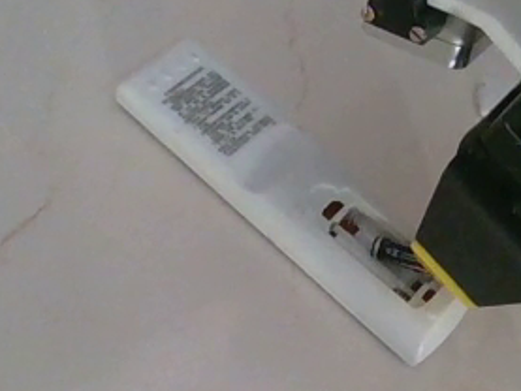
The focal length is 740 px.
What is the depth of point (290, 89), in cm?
36.7
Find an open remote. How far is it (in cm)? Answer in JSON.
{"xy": [239, 155], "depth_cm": 32.3}
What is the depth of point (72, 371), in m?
0.28
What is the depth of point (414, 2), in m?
0.24
